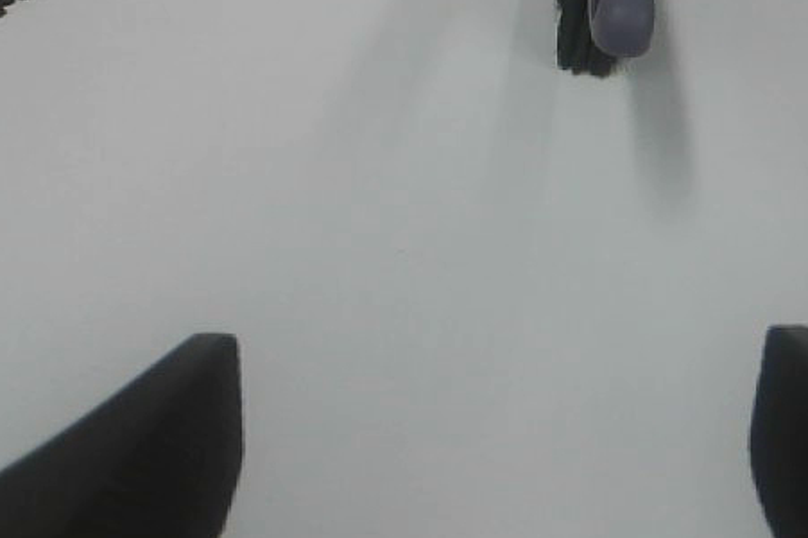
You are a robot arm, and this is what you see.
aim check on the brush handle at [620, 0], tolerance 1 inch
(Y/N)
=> N.
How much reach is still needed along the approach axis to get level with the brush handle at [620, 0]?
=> Roughly 0.291 meters.
